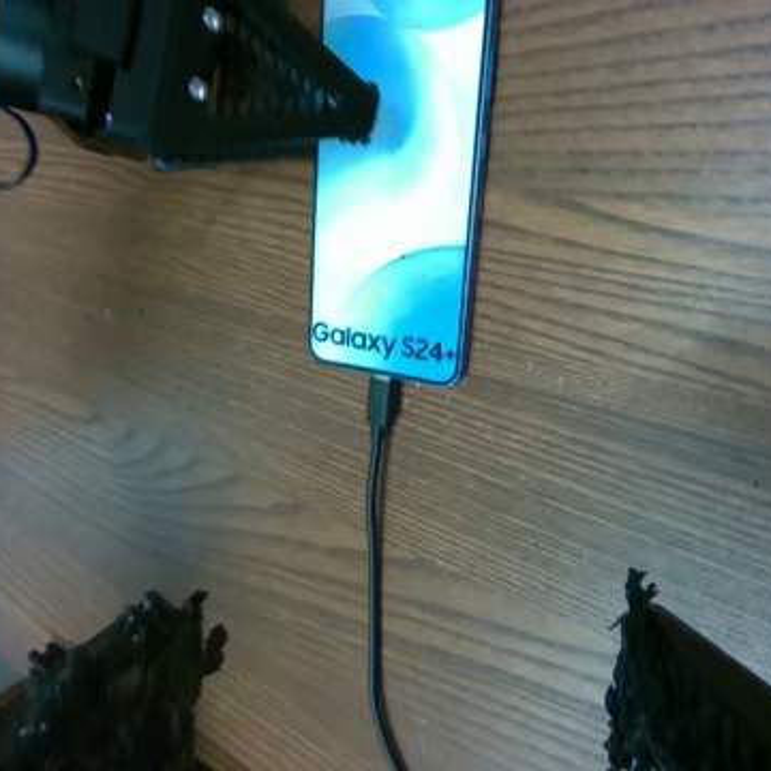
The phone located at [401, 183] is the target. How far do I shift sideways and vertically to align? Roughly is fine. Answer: Go 7mm left and 28mm up.
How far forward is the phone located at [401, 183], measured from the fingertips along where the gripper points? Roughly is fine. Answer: Approx. 218mm.
